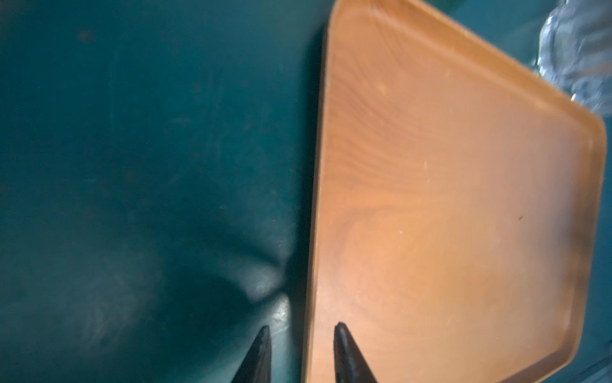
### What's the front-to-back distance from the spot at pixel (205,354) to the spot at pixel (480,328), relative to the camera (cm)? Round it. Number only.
9

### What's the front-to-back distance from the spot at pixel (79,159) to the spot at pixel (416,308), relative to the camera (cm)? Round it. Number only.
7

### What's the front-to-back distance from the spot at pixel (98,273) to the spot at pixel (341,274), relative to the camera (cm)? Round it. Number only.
4

